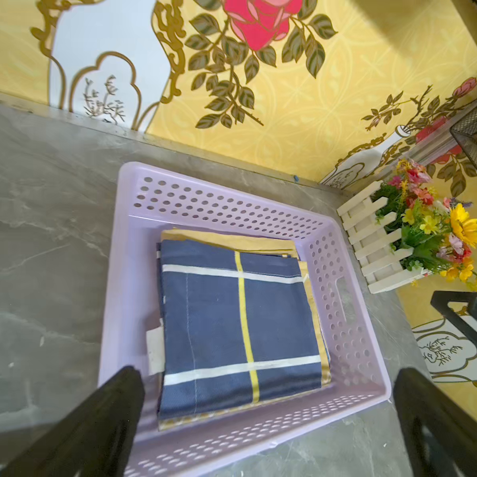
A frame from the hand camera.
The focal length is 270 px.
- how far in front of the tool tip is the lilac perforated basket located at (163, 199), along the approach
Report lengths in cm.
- 24.8 cm
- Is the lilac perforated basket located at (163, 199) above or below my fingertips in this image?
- above
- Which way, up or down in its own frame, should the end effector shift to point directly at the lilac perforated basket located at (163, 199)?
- down
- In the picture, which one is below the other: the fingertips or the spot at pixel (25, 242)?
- the fingertips
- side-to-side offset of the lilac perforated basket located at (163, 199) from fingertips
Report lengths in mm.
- 125 mm left
